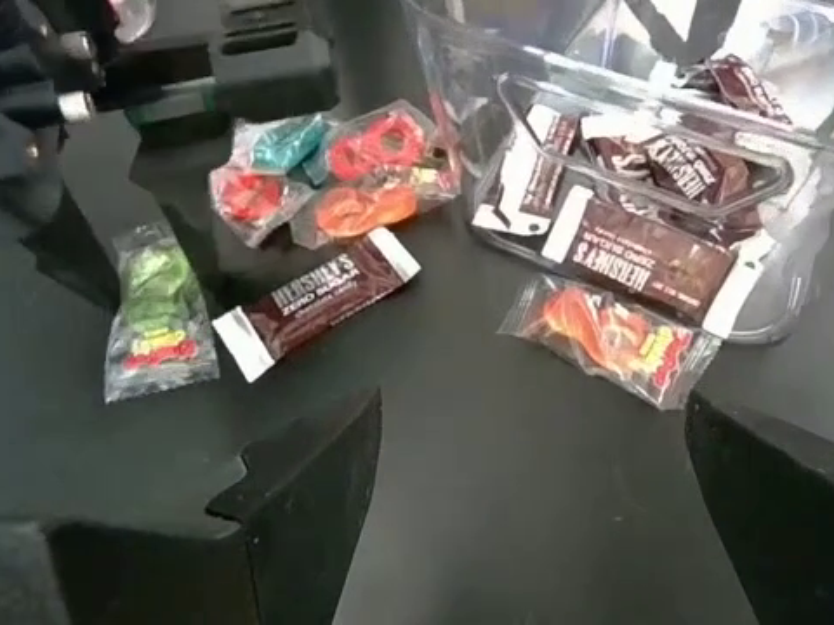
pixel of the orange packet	(612, 335)
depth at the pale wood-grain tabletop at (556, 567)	can't see any pale wood-grain tabletop
